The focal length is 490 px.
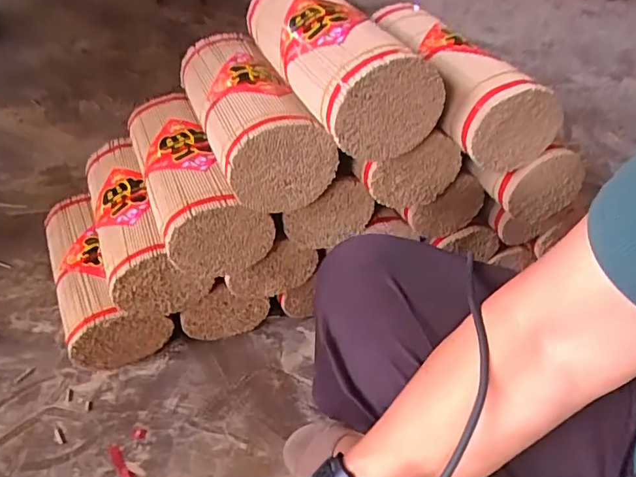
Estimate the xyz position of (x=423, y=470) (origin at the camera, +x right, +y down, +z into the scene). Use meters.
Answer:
(0.064, 0.141, 0.293)

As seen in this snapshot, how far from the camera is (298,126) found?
59.2 centimetres

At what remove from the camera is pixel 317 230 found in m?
0.743

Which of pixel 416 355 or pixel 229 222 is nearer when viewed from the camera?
pixel 416 355

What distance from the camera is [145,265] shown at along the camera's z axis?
2.304ft

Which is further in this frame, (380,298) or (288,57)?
(288,57)

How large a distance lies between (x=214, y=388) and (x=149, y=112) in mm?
459

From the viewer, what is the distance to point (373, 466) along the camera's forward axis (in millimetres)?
301

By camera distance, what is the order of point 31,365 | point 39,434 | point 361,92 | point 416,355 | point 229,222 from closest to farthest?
1. point 416,355
2. point 361,92
3. point 229,222
4. point 39,434
5. point 31,365

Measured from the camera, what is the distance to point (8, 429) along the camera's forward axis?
718mm

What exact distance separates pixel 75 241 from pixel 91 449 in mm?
346

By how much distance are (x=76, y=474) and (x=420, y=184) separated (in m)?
0.613

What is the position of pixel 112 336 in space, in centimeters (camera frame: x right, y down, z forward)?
(-30.7, 14.8, 75.8)

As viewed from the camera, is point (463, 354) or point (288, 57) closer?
point (463, 354)

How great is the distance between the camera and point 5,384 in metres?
0.778

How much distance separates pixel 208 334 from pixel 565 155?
62.8cm

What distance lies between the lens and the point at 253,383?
31.27 inches

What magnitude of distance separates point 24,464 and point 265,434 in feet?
1.051

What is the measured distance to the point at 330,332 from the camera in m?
0.375

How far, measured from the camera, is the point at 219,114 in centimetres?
64.9

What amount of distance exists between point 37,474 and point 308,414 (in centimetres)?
36.9

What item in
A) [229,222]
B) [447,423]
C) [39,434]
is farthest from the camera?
[39,434]

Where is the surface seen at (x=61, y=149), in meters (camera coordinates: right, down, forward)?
(-0.663, -0.230, 1.331)
